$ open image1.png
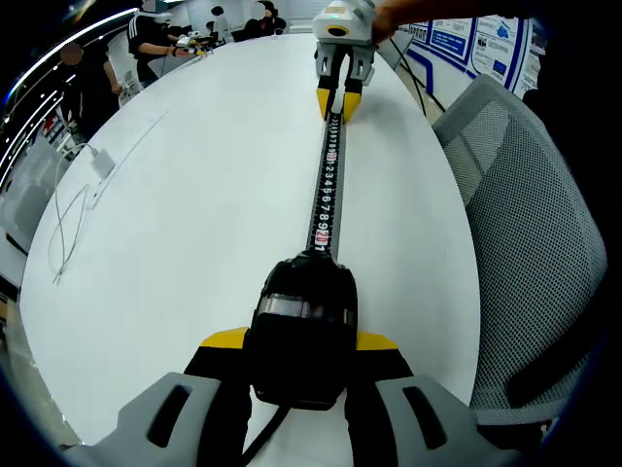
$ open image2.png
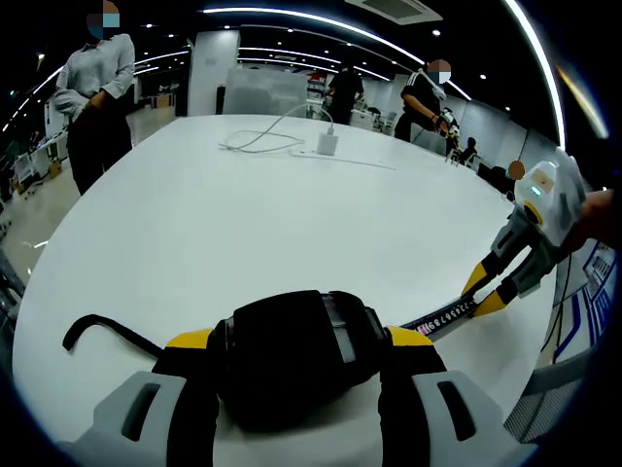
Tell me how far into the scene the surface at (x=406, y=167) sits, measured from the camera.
22.5 inches
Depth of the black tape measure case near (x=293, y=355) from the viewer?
2.5 inches
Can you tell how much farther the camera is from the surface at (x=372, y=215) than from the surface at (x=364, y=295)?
4.4 inches
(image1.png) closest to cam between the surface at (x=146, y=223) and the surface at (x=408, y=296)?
The surface at (x=408, y=296)
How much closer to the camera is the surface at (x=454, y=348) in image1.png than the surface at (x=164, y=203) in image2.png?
4.0 inches
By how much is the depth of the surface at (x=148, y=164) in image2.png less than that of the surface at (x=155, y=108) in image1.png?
2.5 inches
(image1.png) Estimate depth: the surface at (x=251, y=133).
10.3 inches
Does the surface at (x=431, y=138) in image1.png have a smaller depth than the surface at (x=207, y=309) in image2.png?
No
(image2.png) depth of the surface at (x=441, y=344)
5.9 inches
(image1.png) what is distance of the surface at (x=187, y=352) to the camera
5.2 inches
